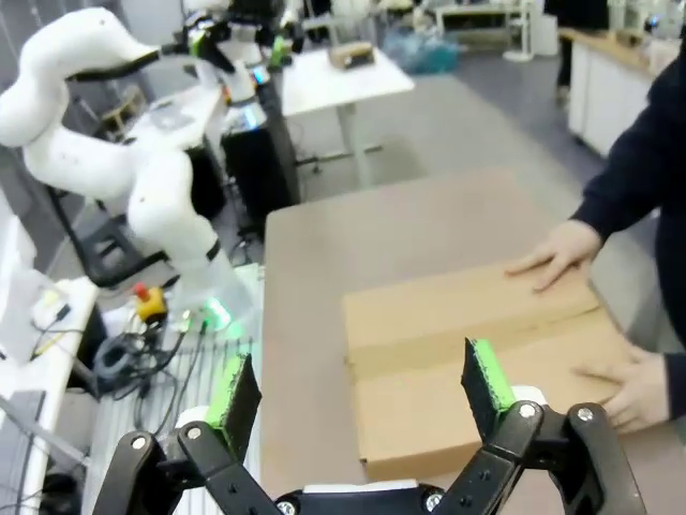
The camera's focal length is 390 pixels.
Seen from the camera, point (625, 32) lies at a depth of 1.617 m.
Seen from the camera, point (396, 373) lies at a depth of 0.438 m.
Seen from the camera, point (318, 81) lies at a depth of 1.829 m.
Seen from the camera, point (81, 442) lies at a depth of 0.680 m.
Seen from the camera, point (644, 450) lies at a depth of 0.366 m.
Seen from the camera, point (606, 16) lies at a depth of 2.184 m.
